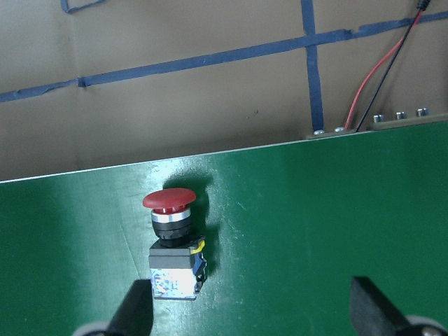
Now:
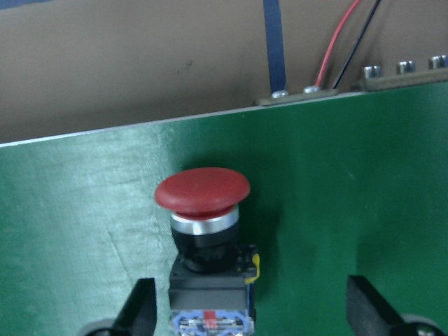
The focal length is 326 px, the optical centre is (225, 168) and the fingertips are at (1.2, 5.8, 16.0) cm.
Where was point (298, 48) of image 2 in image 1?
[332, 102]
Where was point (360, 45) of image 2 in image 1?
[376, 99]
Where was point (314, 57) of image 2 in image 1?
[344, 108]
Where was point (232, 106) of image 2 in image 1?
[284, 140]
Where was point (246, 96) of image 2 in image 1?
[295, 133]
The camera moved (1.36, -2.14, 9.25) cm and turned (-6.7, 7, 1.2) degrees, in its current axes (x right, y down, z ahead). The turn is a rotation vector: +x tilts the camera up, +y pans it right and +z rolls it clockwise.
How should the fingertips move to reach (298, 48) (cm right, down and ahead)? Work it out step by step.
Same point in image 1: (332, 102)
Lens distortion: small, but the parallax is too slight for a reliable depth
Depth by eye ≈ 20.5 cm
Right of the camera = (x − centre x) × depth ÷ focal length = (298 − 225) × 20.5 ÷ 326 = 4.6 cm
Down from the camera = (y − centre y) × depth ÷ focal length = (48 − 168) × 20.5 ÷ 326 = -7.5 cm
From the fingertips = (right, down, depth) − fingertips = (4.6, -7.5, 20.5) − (1.2, 5.8, 16.0) = (3.4, -13.3, 4.5) cm
Would closing now pinch that exact spot? no
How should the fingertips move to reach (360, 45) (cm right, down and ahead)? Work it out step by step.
Same point in image 1: (376, 99)
Lens distortion: small
Corrected for the turn = (376, 99) rotated by (6.7, -7, -1.2) degrees = (332, 60)
Disparity in x = 332 − 360 = -28 px
Pixels from centre = 332 − 225 = 107 px
Depth = (focal length × move right − pixels from centre × move ahead) ÷ disparity = (326 × 1.36 − 107 × 9.25) ÷ (-28) = (443.36 − 989.75) ÷ (-28) = -546.39 ÷ (-28) = 19.5 cm
Right of the camera = (x − centre x) × depth ÷ focal length = (360 − 225) × 19.5 ÷ 326 = 8.1 cm
Down from the camera = (y − centre y) × depth ÷ focal length = (45 − 168) × 19.5 ÷ 326 = -7.4 cm
From the fingertips = (right, down, depth) − fingertips = (8.1, -7.4, 19.5) − (1.2, 5.8, 16.0) = (6.9, -13.2, 3.5) cm
Would closing now pinch that exact spot? no
